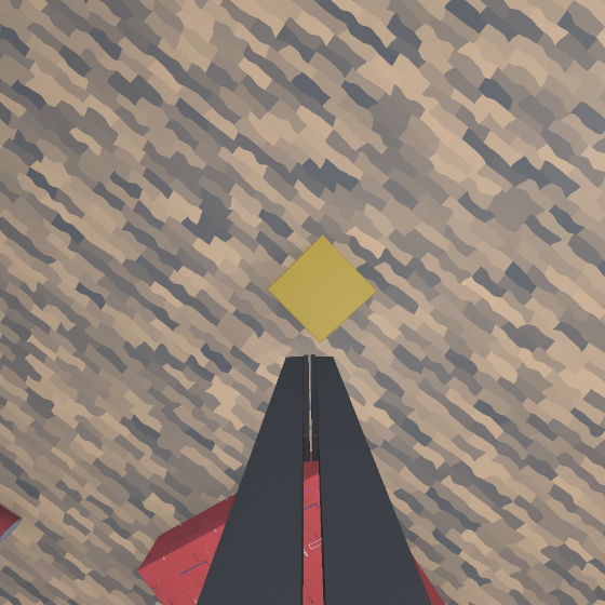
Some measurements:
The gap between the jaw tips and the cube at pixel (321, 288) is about 126 mm.
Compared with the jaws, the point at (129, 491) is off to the left.
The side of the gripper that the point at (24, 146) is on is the left.
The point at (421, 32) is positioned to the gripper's right.
